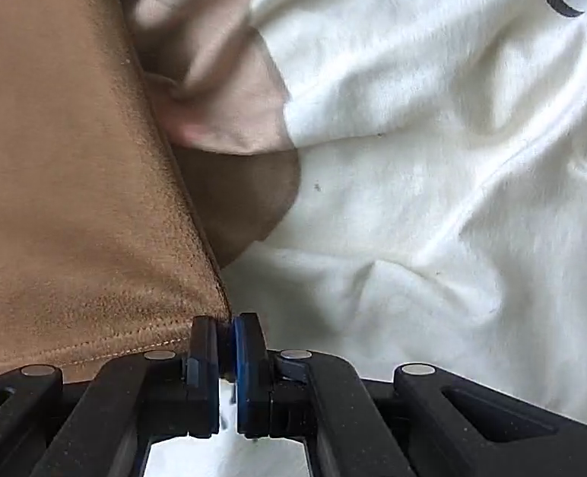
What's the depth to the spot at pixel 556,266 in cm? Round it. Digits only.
17
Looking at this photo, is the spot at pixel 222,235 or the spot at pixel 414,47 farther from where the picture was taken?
spot at pixel 222,235
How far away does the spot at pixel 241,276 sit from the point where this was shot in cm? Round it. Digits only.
20
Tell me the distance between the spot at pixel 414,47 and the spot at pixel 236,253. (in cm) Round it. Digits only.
9
